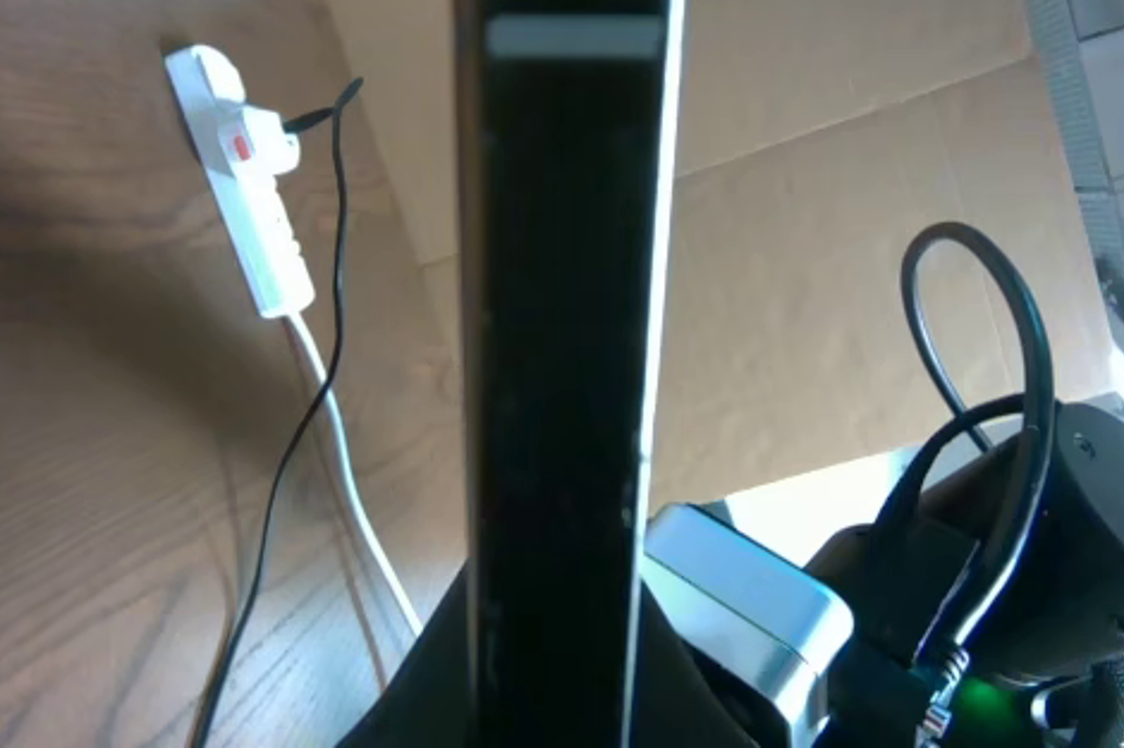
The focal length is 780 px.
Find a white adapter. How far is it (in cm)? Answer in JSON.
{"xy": [247, 151], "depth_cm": 54.9}
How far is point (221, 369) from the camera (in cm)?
51.5
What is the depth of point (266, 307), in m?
0.582
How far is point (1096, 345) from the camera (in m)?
0.870
